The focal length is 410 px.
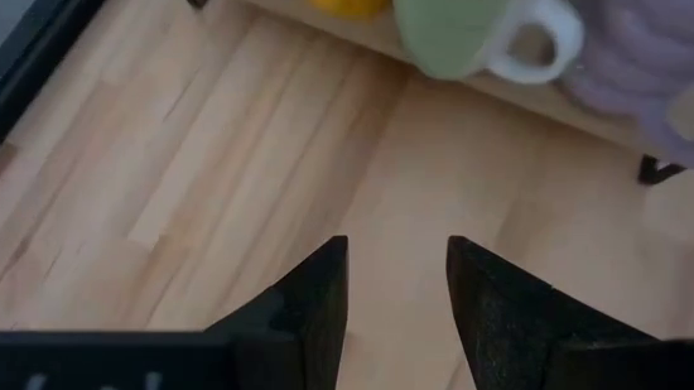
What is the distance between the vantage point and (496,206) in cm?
30.4

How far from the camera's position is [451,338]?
0.282 m

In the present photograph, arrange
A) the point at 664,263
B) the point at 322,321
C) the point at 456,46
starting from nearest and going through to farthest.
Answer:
the point at 322,321, the point at 456,46, the point at 664,263

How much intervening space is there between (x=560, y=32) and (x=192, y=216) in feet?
0.890

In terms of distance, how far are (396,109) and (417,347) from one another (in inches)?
7.13

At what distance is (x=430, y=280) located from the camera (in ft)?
0.961

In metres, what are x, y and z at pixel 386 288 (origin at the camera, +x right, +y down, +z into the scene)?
(0.029, 0.067, 0.293)

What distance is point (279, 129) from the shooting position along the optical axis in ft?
1.077

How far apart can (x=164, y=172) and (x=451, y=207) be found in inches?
8.76

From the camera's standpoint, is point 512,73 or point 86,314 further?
point 86,314

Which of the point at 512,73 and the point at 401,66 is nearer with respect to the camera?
the point at 512,73

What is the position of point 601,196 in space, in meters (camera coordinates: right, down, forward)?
(0.195, 0.001, 0.302)

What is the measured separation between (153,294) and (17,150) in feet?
0.545

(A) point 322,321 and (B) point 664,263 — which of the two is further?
(B) point 664,263

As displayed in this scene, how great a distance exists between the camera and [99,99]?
0.343m

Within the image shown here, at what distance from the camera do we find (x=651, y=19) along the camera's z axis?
0.192 m

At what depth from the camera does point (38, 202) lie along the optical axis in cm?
32.2

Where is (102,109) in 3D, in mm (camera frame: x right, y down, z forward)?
(-199, -70, 341)

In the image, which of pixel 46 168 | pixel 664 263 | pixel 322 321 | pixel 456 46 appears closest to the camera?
pixel 322 321

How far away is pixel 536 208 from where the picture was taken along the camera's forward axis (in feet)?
0.990

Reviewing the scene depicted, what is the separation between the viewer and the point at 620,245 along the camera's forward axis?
0.958 ft

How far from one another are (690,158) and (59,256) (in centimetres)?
42.0

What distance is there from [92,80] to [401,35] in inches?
10.30
